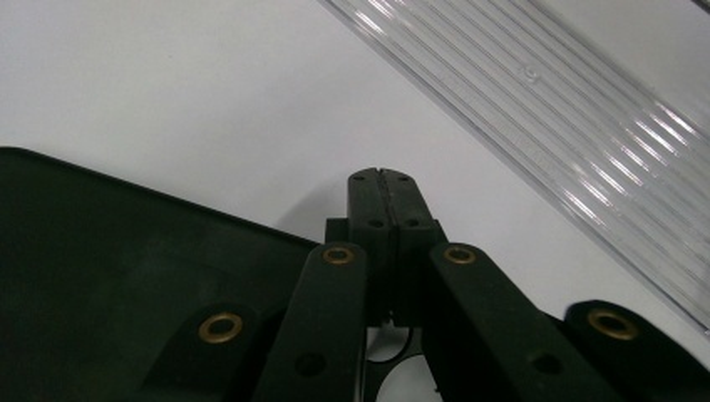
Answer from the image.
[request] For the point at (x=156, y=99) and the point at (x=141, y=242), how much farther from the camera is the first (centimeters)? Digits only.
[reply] 2.6
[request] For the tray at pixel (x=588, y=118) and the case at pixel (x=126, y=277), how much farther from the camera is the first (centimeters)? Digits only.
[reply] 7.0
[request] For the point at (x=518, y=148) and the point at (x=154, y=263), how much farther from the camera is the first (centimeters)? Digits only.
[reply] 5.2
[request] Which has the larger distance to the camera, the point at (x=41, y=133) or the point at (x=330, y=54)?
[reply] point at (x=330, y=54)
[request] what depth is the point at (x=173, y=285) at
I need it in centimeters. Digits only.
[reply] 9.1
